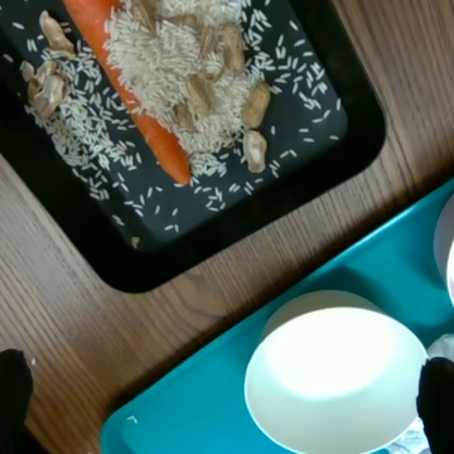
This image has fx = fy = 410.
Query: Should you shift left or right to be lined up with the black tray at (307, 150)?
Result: right
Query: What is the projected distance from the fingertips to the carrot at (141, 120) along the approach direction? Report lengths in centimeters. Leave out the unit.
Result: 16.5
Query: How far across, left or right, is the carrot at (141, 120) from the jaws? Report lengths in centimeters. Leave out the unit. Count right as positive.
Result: -4.7
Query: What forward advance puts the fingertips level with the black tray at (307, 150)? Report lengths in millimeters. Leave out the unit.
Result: 182
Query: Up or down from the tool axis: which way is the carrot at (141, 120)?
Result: up
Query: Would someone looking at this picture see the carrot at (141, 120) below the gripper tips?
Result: no
